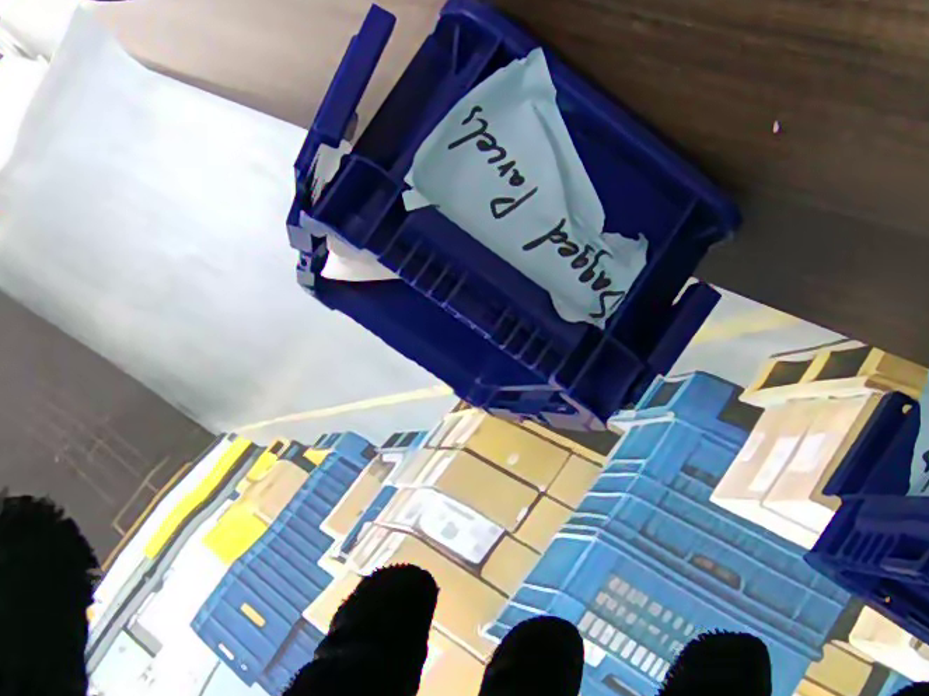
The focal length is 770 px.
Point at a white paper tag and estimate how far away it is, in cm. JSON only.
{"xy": [499, 170], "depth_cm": 37.5}
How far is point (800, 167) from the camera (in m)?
0.355
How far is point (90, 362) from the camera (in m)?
0.859
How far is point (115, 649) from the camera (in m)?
0.688
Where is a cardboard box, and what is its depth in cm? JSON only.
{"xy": [542, 524], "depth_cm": 57.8}
